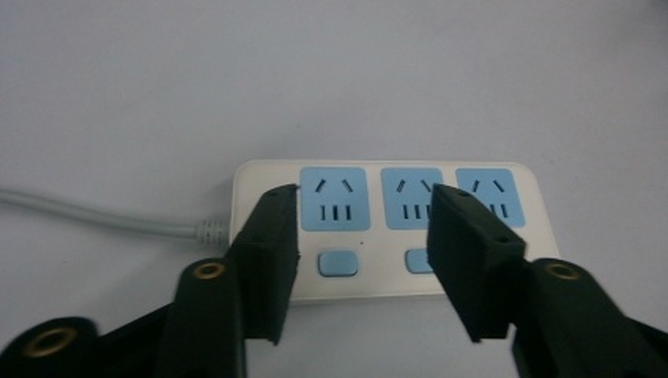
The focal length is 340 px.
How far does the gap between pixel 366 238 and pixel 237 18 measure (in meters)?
0.193

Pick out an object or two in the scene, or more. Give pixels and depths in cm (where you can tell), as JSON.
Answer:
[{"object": "grey cord", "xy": [95, 214]}, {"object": "power strip", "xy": [386, 229], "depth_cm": 17.0}]

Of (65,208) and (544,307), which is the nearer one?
(544,307)

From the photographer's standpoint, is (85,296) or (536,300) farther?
(85,296)

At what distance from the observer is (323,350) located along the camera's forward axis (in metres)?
0.174

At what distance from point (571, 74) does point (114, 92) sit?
333 mm

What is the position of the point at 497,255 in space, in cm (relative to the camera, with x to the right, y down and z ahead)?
(3.4, 1.4, 7.1)

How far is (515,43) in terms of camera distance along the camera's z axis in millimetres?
274

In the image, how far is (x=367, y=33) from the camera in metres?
0.260

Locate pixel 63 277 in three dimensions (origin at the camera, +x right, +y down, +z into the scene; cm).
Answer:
(-13.8, 4.5, 17.3)

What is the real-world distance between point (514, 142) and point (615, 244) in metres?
0.089

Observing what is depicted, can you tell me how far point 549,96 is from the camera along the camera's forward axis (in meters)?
0.257

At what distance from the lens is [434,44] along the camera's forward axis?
26.4 centimetres

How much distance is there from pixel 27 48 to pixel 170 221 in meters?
0.158

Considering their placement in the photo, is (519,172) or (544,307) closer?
(544,307)

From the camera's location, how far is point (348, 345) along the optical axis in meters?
0.177

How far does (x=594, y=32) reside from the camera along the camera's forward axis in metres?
0.291

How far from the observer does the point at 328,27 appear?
25.8 centimetres
